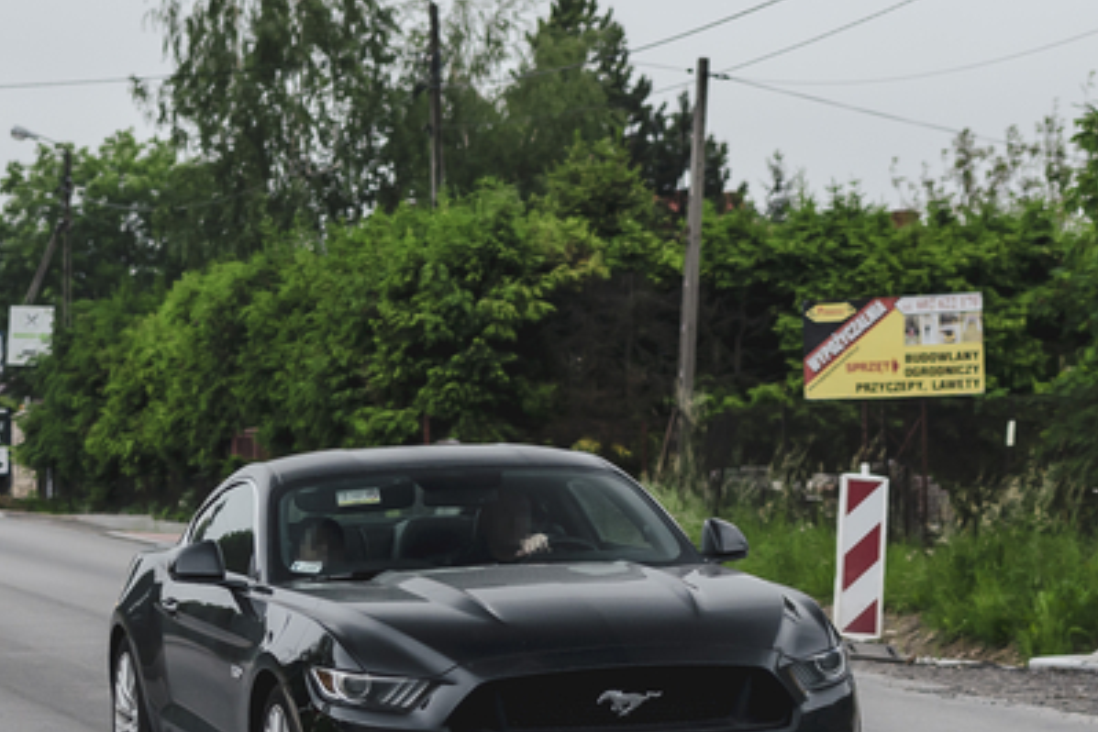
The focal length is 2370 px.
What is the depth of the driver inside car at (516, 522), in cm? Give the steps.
Edge pixels: (509, 490), (509, 562)
Actual span ~ 26.2 cm
Apparent span = 562 - 490 = 72 px
Distance from the camera = focal length * actual span / apparent span = 2370 * 26.2 / 72 = 862.4 cm
